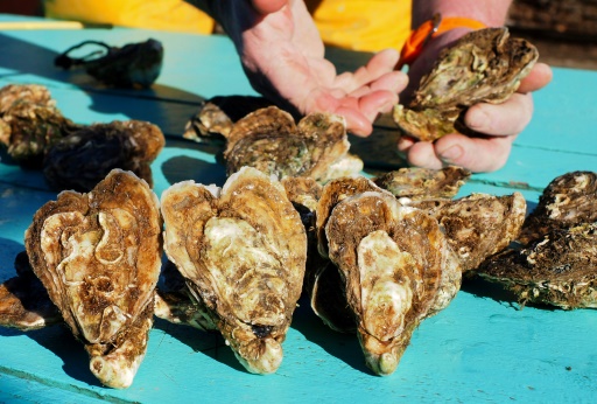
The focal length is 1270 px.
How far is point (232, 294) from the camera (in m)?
0.69
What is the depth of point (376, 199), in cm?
70.0
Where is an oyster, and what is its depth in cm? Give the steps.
Position in the image: (102, 270)
Edges: (95, 188), (116, 387)
Span in pixels = √((116 - 95)² + (387 - 188)²) = 200 px
Real span ≈ 10.8 cm
Distance = focal length · real span / span in pixels = 1270 · 10.8 / 200 = 68.6 cm
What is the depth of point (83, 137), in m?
0.93
